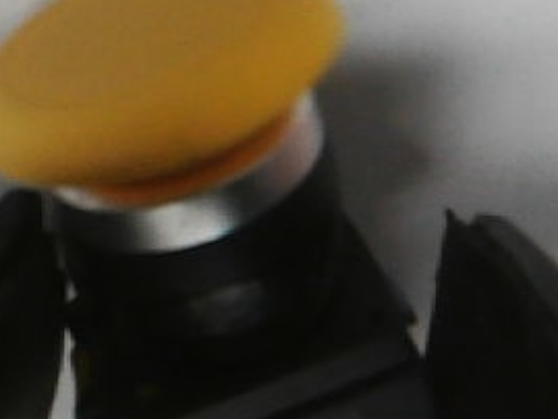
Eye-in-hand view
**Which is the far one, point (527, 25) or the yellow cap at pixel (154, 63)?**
point (527, 25)

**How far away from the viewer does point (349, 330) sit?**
0.112 m

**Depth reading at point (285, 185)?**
0.103 m

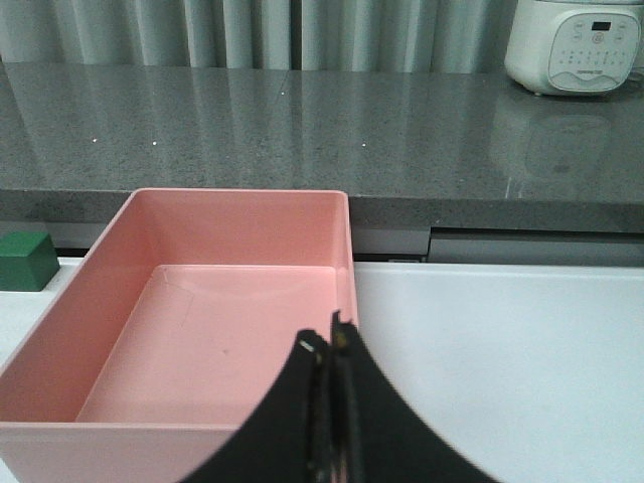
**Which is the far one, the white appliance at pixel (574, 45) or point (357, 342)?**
the white appliance at pixel (574, 45)

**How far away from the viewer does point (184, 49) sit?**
1.164 m

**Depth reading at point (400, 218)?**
0.593 m

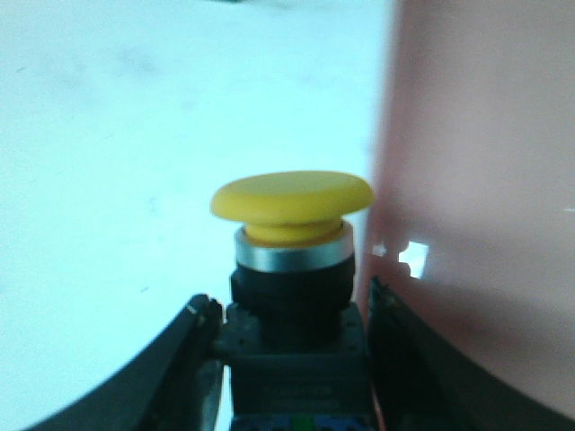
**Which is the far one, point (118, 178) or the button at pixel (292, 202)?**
point (118, 178)

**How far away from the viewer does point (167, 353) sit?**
0.084 m

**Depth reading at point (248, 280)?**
0.099 m

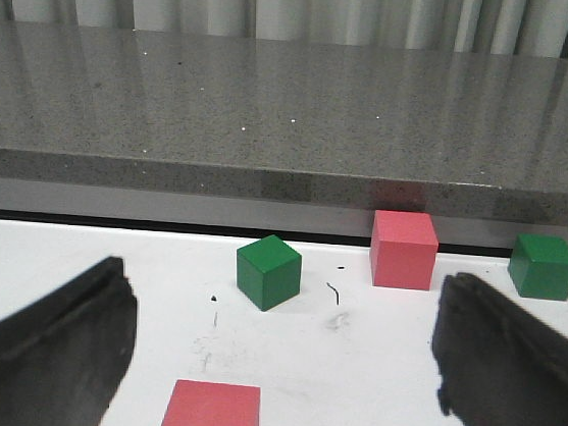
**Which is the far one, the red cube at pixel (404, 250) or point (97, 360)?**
the red cube at pixel (404, 250)

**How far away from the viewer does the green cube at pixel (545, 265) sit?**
0.507 m

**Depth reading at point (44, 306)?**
0.085 m

